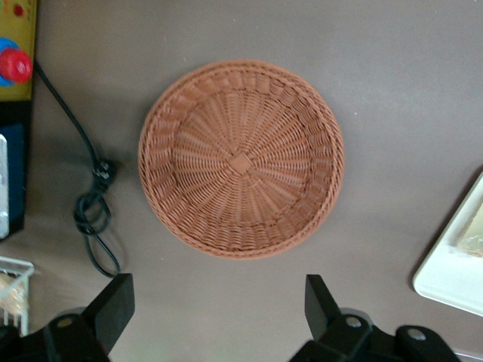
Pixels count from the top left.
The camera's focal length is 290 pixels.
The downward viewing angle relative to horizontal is 73°.
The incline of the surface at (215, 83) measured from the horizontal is 61°.
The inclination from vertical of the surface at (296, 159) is 88°.
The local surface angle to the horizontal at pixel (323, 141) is 61°.
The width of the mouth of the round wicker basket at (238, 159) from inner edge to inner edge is 274 mm.
